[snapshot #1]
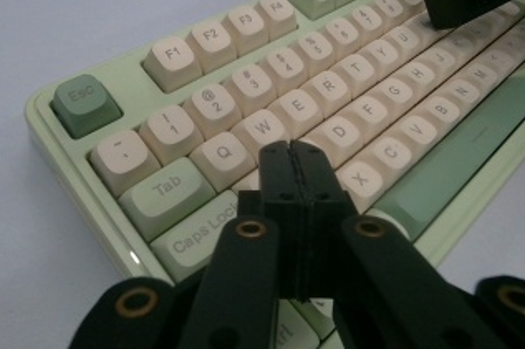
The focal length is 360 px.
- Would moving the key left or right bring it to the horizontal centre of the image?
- right
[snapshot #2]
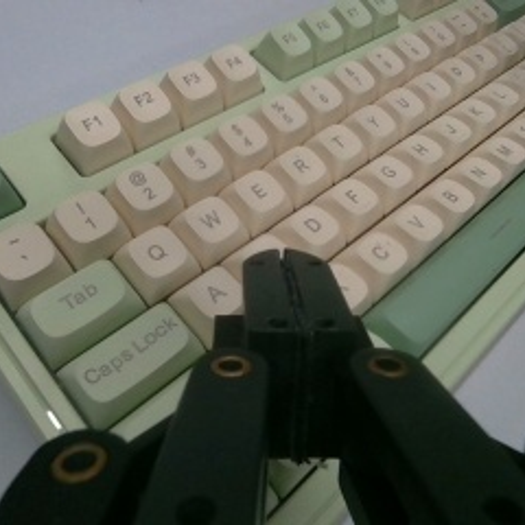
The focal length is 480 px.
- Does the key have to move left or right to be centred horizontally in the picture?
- right
